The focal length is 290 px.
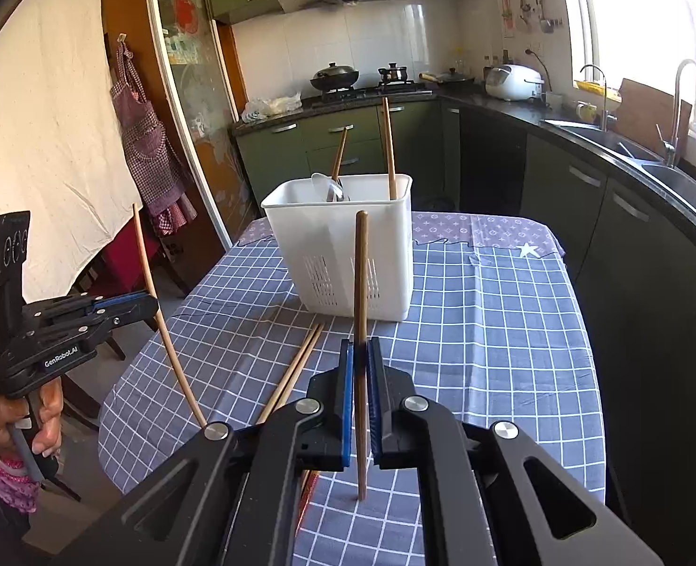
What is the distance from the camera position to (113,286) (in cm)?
106.2

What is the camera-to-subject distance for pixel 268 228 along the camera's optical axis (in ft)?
1.899

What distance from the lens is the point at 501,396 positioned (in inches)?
9.50

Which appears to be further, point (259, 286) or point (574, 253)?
point (574, 253)

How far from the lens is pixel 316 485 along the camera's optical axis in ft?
0.696

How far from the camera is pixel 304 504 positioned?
0.197m

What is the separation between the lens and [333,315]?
0.366 metres

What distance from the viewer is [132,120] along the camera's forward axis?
2.804ft

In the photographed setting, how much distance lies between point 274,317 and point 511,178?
109.5 centimetres

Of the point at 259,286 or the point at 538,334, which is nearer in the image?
the point at 538,334

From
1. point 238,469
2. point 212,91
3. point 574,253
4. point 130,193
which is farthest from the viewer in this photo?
point 212,91

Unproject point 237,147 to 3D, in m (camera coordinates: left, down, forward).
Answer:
(0.719, -0.869, 1.627)

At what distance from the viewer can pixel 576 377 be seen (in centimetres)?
22.8

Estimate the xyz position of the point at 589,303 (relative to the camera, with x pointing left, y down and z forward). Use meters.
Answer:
(-0.742, 0.065, 0.662)

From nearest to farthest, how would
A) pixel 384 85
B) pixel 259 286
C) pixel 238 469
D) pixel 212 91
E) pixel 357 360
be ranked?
pixel 238 469
pixel 357 360
pixel 259 286
pixel 212 91
pixel 384 85

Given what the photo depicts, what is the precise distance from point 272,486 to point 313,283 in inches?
11.22

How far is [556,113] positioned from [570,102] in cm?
24.3

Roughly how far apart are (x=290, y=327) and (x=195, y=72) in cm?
152.0

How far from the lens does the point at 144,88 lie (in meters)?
0.821

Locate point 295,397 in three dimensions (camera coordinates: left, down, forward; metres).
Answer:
(0.056, 0.120, 0.287)

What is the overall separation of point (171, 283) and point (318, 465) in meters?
2.125

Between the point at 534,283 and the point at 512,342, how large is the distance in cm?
11.4
